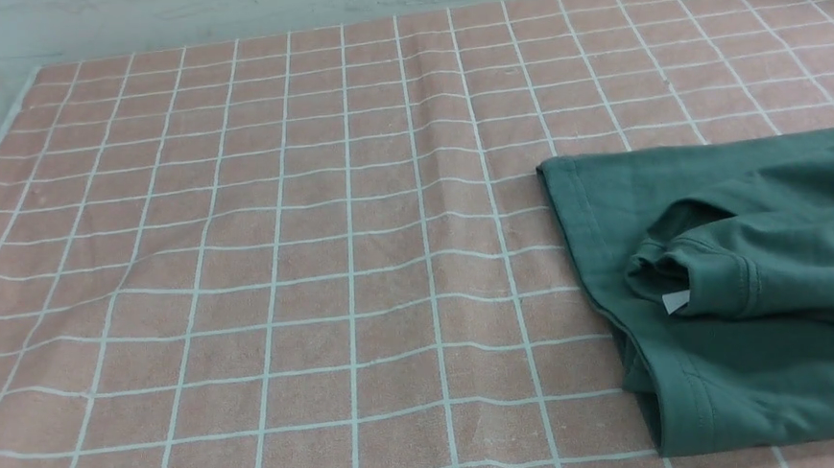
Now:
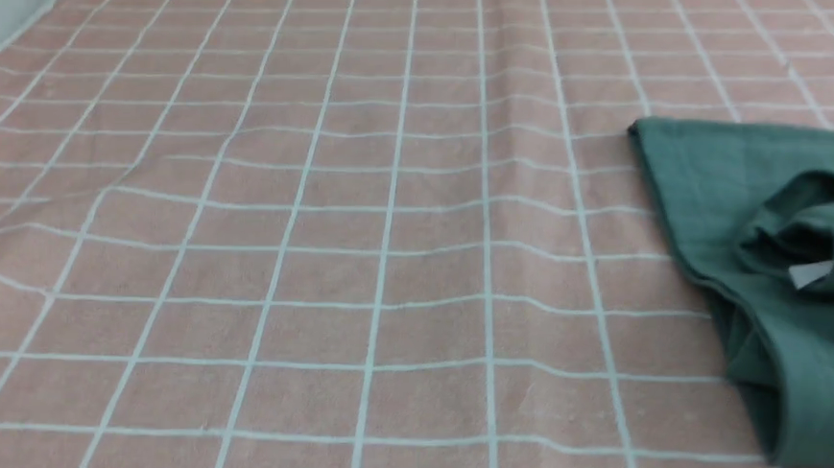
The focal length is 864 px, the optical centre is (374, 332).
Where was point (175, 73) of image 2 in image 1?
[146, 165]
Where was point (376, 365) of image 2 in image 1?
[360, 418]
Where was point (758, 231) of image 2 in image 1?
[641, 261]
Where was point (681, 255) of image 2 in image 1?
[586, 286]
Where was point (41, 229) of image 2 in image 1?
[70, 340]
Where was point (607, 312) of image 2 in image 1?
[532, 344]
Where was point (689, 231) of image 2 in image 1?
[591, 263]
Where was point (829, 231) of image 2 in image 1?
[686, 267]
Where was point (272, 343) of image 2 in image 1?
[275, 411]
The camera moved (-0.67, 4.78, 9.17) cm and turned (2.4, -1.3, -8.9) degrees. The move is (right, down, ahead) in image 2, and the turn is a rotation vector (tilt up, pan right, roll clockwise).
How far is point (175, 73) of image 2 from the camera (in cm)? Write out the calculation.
In image 1: (146, 165)
Lens distortion: small
Without the rotation = (146, 165) rotated by (-2.4, 1.3, 8.9) degrees = (194, 172)
Shift in y = 172 - 73 = 99 px
Pixels from centre = 172 - 332 = -160 px
Depth = (focal length * move down - pixels from centre * move ahead) / shift = (864 * 4.78 - (-160) * 9.17) / 99 = (4129.92 - (-1467.2)) / 99 = 5597.12 / 99 = 56.5 cm
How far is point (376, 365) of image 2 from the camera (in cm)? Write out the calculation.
In image 1: (360, 418)
Lens distortion: small
Without the rotation = (360, 418) rotated by (-2.4, 1.3, 8.9) degrees = (363, 453)
Shift in y = 453 - 365 = 88 px
Pixels from centre = 453 - 332 = 121 px
Depth = (focal length * move down - pixels from centre * move ahead) / shift = (864 * 4.78 - 121 * 9.17) / 88 = (4129.92 - 1109.57) / 88 = 3020.35 / 88 = 34.3 cm
